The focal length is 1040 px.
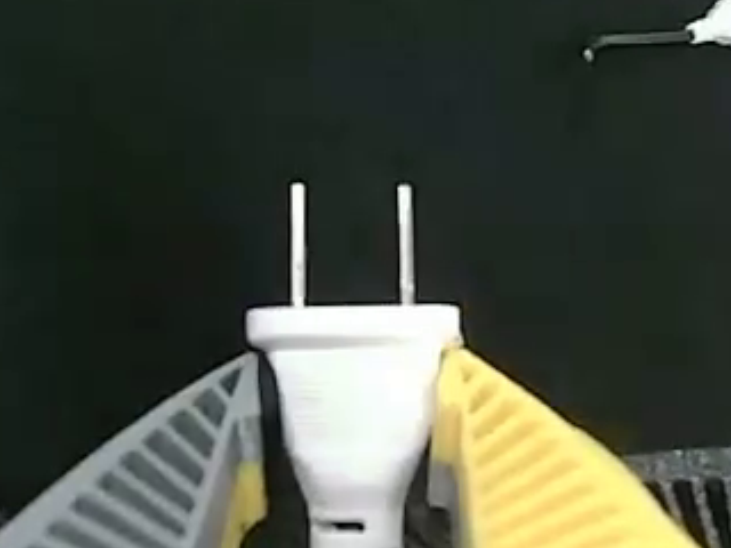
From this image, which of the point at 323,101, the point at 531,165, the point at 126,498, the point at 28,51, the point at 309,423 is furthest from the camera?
the point at 531,165

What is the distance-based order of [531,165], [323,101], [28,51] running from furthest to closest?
[531,165] → [323,101] → [28,51]

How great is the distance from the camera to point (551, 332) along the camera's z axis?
13.80 inches

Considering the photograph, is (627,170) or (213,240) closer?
(213,240)

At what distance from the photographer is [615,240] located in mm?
380

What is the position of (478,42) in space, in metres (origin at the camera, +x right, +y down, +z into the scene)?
(0.041, -0.083, 0.367)

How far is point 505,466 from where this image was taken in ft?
0.356

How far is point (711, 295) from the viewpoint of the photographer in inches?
15.82

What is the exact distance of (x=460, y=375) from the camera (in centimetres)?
12.8

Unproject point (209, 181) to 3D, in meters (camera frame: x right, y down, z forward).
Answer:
(-0.044, -0.026, 0.291)

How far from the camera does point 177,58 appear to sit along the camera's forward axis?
11.57 inches

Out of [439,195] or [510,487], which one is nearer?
[510,487]

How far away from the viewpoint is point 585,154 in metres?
0.384

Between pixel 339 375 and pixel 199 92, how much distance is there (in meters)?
0.183

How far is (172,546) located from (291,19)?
246mm

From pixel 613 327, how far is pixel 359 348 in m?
0.251

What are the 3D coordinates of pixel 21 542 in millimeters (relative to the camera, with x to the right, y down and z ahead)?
(-31, 24, 96)

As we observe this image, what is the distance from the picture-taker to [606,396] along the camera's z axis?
357mm

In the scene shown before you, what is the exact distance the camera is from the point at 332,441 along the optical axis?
13.0cm

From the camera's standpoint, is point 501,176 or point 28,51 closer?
point 28,51

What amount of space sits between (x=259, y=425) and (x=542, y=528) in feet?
0.131

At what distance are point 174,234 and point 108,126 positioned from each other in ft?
0.111

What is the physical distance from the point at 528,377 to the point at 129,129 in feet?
0.495
